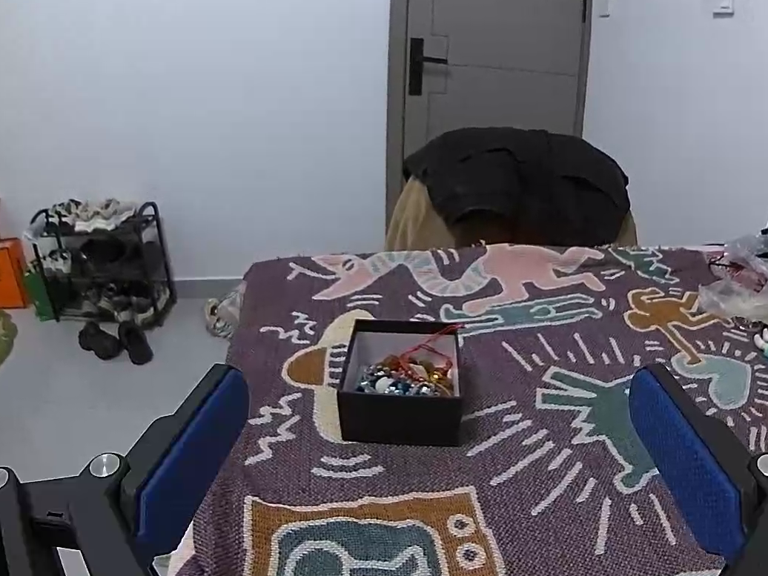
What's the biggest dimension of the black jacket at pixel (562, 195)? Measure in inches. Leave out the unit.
19.4
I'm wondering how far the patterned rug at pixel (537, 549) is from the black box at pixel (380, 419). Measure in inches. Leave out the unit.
6.6
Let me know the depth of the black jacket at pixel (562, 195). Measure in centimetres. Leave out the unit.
92.3
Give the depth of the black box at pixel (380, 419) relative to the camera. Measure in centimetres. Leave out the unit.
35.8
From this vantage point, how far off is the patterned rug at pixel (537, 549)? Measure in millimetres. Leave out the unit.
270
